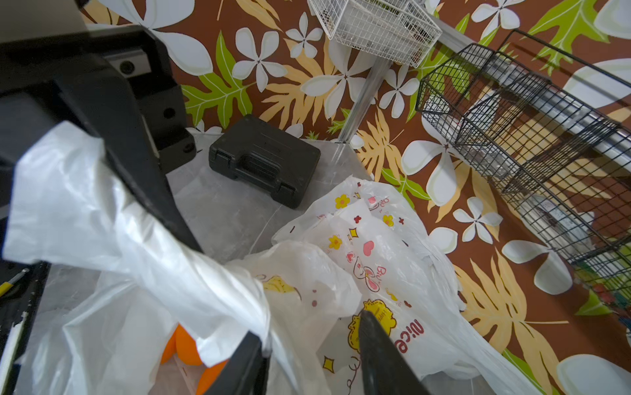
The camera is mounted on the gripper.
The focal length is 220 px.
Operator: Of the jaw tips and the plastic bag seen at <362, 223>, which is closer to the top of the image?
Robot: The plastic bag seen at <362, 223> is nearer the top of the image than the jaw tips.
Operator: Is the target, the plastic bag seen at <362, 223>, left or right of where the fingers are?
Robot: The plastic bag seen at <362, 223>? right.
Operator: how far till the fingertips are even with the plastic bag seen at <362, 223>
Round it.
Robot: Looks like 0.34 metres.
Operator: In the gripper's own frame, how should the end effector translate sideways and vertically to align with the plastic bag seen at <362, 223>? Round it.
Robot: Shift 0.10 metres right and 0.17 metres down.
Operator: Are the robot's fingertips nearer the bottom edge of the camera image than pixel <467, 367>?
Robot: No.
